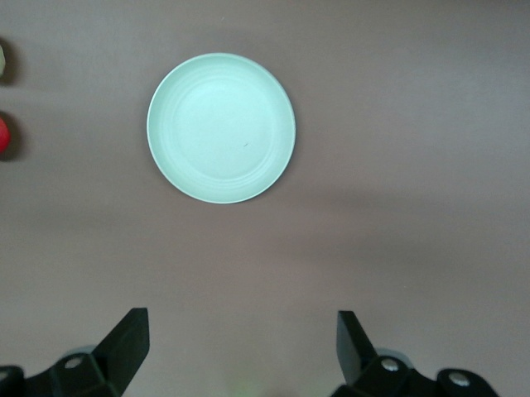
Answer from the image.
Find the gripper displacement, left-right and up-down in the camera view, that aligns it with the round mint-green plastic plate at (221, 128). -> Left by 5.8 cm, up by 13.2 cm
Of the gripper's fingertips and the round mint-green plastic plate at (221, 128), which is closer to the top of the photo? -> The round mint-green plastic plate at (221, 128)
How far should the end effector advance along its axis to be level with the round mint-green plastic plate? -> 36.1 cm
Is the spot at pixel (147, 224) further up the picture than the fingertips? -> Yes
